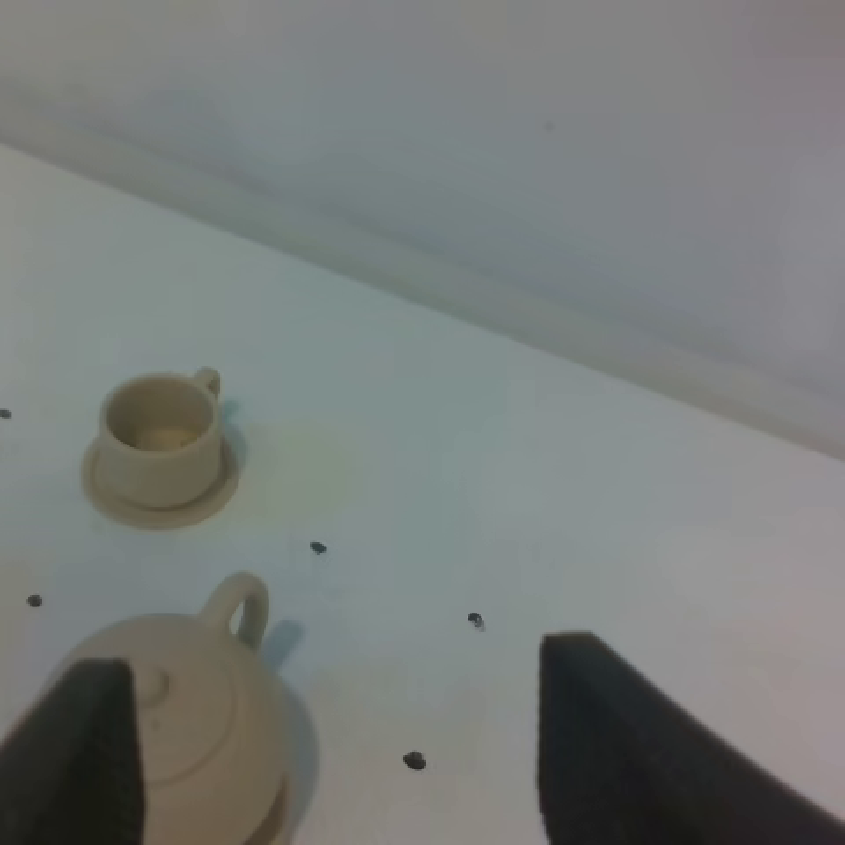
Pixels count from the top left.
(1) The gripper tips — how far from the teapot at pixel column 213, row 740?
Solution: The gap is 0.231 meters.
